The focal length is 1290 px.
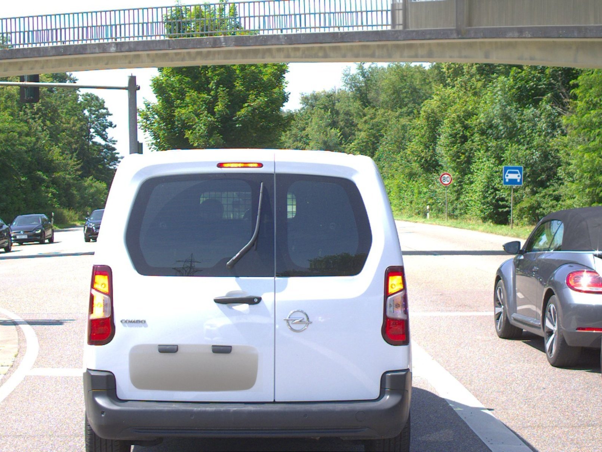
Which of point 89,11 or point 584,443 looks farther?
point 89,11

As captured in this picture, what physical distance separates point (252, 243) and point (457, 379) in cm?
362

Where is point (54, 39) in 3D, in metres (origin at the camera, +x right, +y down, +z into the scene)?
(-8.06, -6.04, 42.09)

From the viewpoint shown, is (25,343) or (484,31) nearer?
(25,343)

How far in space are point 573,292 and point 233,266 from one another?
580 centimetres

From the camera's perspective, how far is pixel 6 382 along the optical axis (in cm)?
1092

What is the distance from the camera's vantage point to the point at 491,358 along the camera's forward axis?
12890 millimetres

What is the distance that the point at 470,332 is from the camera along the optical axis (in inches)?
602

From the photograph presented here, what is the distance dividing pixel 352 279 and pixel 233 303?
0.62 meters

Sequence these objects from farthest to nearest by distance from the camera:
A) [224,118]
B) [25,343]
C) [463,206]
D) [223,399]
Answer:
1. [463,206]
2. [224,118]
3. [25,343]
4. [223,399]

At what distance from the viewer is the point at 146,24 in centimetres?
3824

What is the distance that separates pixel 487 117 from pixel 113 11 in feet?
118

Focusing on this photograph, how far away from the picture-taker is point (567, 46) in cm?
3565

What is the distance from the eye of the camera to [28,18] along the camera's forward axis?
39332 millimetres

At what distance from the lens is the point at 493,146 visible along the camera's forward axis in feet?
227

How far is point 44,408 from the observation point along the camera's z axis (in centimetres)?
961

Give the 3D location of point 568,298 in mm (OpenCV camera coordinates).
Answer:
(2432, 650, 11746)

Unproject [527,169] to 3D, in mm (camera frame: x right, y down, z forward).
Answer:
(9800, -2410, 55856)

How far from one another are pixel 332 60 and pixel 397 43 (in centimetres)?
217

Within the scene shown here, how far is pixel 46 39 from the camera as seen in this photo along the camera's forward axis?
42.4 metres

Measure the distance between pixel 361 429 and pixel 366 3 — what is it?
30.5 meters

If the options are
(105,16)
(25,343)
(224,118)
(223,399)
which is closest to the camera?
(223,399)

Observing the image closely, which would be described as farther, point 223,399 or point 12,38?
point 12,38
